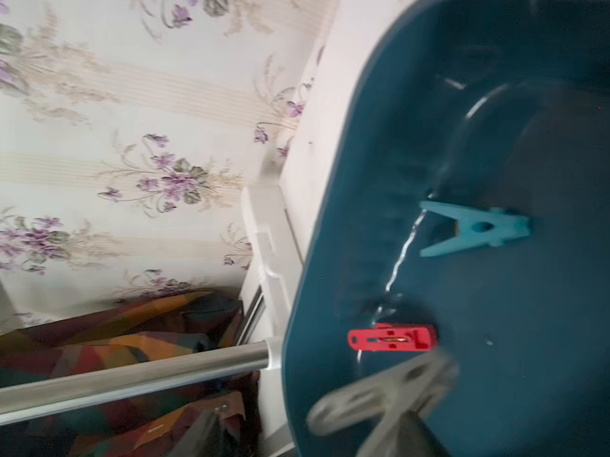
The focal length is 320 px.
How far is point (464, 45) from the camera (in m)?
0.129
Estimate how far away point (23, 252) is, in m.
0.431
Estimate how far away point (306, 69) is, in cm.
35.3
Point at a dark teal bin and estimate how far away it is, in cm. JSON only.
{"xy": [339, 214], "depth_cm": 18.8}
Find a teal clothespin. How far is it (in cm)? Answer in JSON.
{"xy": [476, 228], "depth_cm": 15.0}
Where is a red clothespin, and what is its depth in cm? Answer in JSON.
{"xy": [391, 337], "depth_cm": 19.7}
